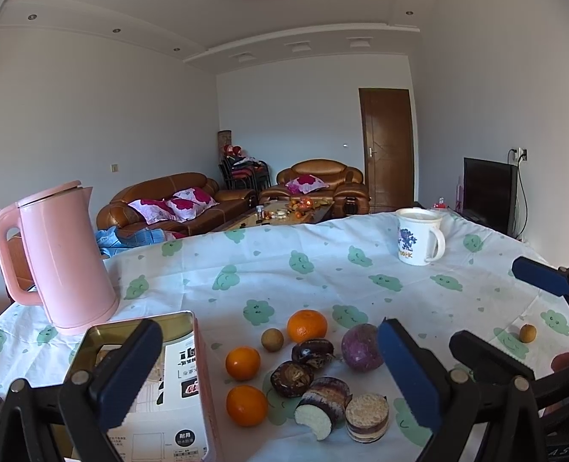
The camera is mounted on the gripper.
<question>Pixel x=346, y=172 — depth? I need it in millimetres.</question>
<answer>About 3790 mm.</answer>
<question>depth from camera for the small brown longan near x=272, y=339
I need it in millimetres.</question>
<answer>About 272 mm.</answer>
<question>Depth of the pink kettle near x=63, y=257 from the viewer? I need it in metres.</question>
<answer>About 0.278 m.</answer>
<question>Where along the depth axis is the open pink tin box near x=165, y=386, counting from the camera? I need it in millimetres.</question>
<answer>About 217 mm.</answer>
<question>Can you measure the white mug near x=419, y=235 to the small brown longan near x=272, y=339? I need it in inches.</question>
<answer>About 13.1 in.</answer>
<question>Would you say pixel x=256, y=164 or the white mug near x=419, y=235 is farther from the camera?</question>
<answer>Pixel x=256, y=164.</answer>
